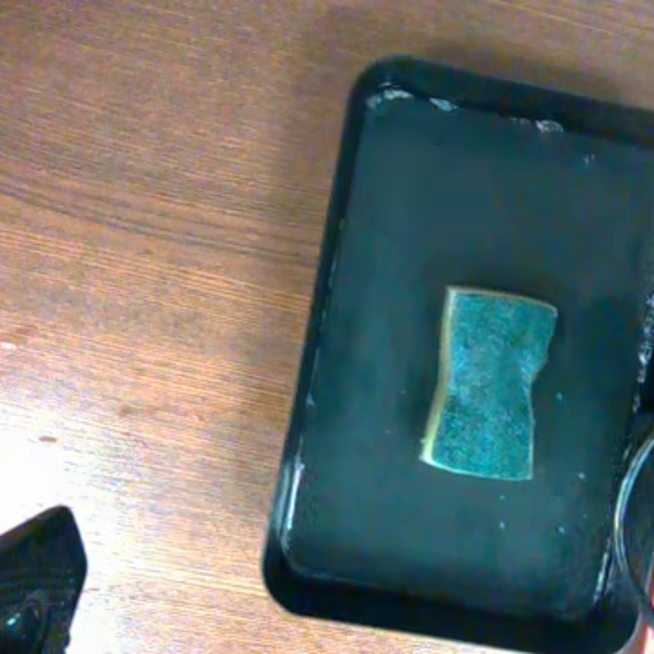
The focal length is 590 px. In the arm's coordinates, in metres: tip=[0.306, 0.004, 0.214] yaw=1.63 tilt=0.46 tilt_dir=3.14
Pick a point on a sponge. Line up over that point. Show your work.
Sponge: pixel (495, 324)
Spot straight below the gripper: (362, 390)
Error right in the picture ≈ 0.065 m
Error up in the picture ≈ 0.036 m
Picture right, in the arm's axes = (cos(yaw), sin(yaw)) = (cos(1.63), sin(1.63)) = (-0.059, 0.998)
Picture up, in the arm's axes = (-sin(yaw), cos(yaw)) = (-0.998, -0.059)
Move = error right · picture right + error up · picture up = 0.065 · (-0.059, 0.998) + 0.036 · (-0.998, -0.059) = (-0.040, 0.063) m
New position = tip + move = (0.306, 0.004) + (-0.040, 0.063) = (0.266, 0.067) m
Length of the move = √((-0.040)² + 0.063²) = 0.075 m
Lined up already (within 0.02 m)? 0.075 ≥ 0.02, so no
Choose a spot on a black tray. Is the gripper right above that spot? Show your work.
Black tray: pixel (524, 189)
Spot straight below the gripper: (362, 390)
Error right in the picture ≈ 0.086 m
Error up in the picture ≈ 0.109 m
Picture right, in the arm's axes = (cos(yaw), sin(yaw)) = (cos(1.63), sin(1.63)) = (-0.059, 0.998)
Picture up, in the arm's axes = (-sin(yaw), cos(yaw)) = (-0.998, -0.059)
Move = error right · picture right + error up · picture up = 0.086 · (-0.059, 0.998) + 0.109 · (-0.998, -0.059) = (-0.114, 0.079) m
New position = tip + move = (0.306, 0.004) + (-0.114, 0.079) = (0.192, 0.083) m
Length of the move = √((-0.114)² + 0.079²) = 0.139 m
Lined up (within 0.02 m)? 0.139 ≥ 0.02, so no
